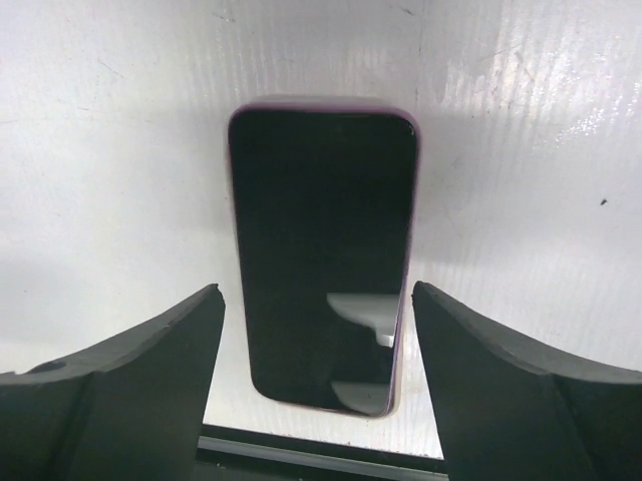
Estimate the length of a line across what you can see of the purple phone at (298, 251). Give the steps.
Physical span ≈ 7.0 cm
Edge pixels: (237, 247), (406, 260)
Apparent span = √((406 − 237)² + (260 − 247)²) = 169 px
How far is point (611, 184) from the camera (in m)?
0.14
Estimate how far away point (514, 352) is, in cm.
8.2
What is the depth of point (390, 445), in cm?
22.6
